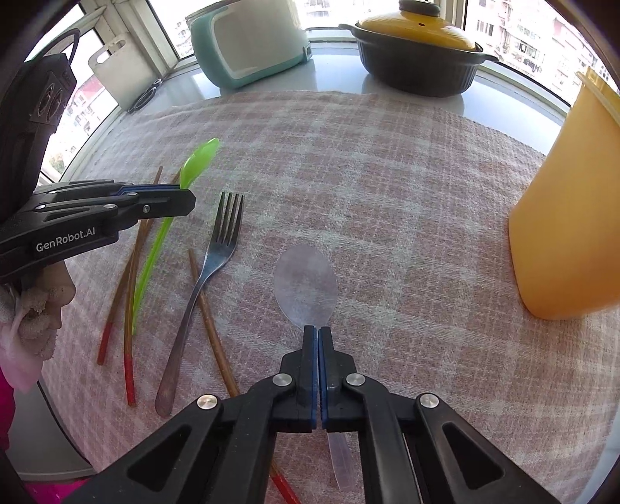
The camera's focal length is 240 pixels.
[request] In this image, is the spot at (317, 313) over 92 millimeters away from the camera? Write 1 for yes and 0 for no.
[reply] 1
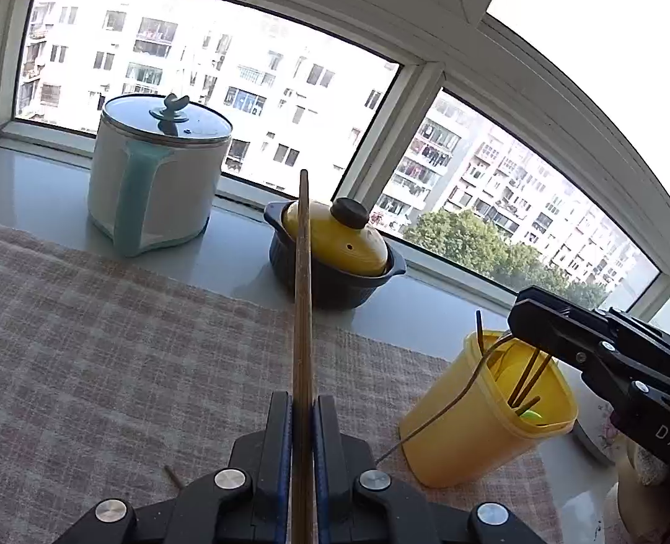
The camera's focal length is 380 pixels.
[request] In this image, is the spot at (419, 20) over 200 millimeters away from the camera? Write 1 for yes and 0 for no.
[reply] 1
